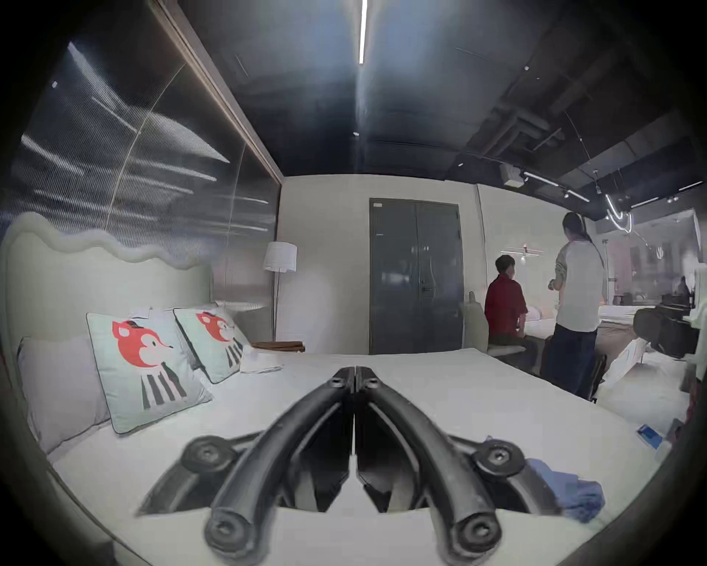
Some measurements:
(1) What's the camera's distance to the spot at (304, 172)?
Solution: 2.93m
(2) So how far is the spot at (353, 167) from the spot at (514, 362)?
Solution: 3.25m
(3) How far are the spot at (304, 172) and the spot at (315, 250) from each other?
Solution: 1.29m
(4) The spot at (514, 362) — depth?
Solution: 1.39m
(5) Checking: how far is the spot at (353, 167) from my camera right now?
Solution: 2.94m
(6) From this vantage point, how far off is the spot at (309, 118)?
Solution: 2.06m
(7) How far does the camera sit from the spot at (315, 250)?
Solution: 2.88m
